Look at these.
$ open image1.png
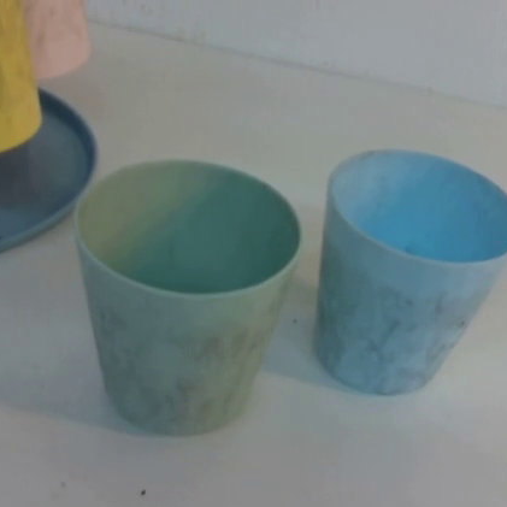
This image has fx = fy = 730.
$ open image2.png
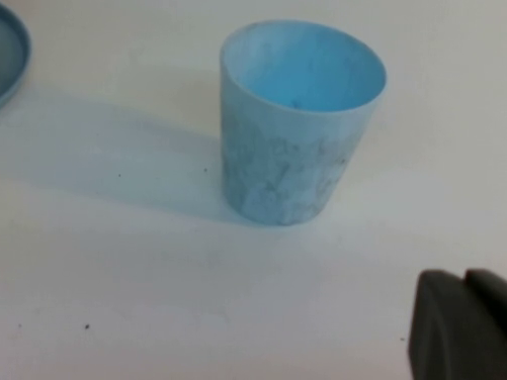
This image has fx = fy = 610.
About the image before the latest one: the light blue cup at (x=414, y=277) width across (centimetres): 7.0
